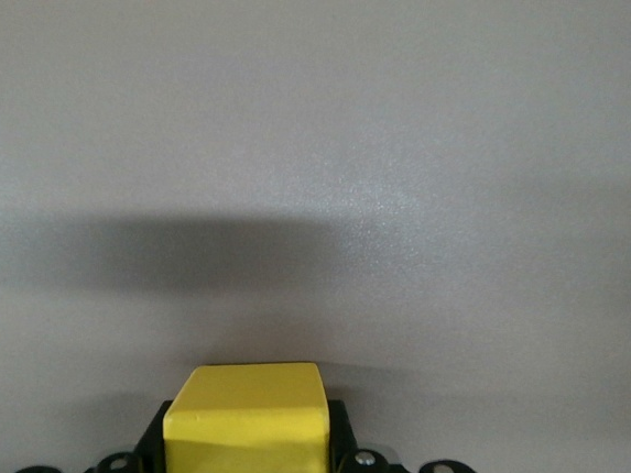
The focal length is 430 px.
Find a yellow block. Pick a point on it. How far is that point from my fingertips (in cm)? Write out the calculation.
Where the fingertips would meet: at (253, 420), depth ~ 16.4 cm
Yellow block: at (246, 426), depth ~ 12.3 cm
Ahead = object depth - fingertip depth = 12.3 - 16.4 = -4.1 cm
Right of the fingertips ~ 0.1 cm
Down from the fingertips ~ -1.3 cm
Total distance = sqrt(ahead**2 + right**2 + down**2) = sqrt((-4.1)**2 + 0.1**2 + (-1.3)**2) = 4.3 cm
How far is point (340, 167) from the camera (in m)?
0.161
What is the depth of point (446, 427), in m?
0.168
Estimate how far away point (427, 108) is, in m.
0.159
